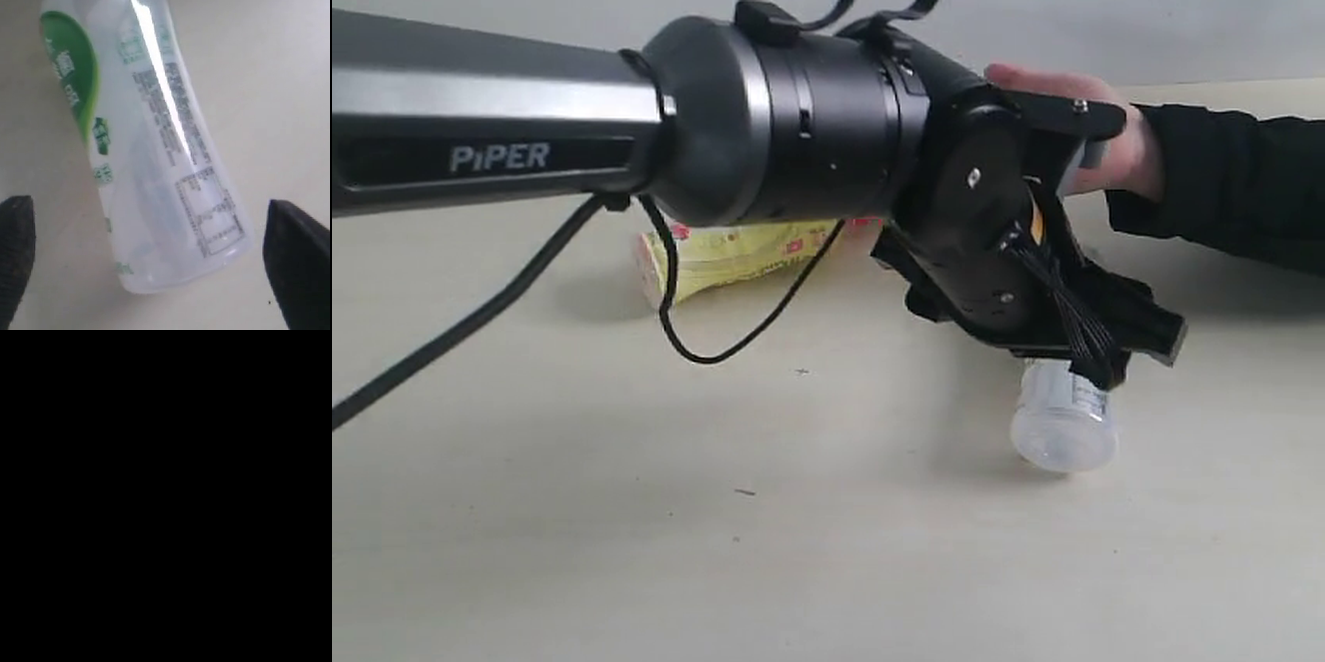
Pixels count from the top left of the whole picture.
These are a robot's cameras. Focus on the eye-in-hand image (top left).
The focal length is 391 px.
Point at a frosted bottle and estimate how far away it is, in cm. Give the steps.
Position in the image: (145, 132)
Edges: (78, 127), (193, 90)
Size in pixels = √((193 - 78)² + (127 - 90)²) = 121 px
Actual size ≈ 5.3 cm
Depth = focal length × actual size / size in pixels = 391 × 5.3 / 121 = 17.1 cm
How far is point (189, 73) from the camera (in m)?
0.230
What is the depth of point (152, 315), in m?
0.202
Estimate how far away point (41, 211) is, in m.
0.202
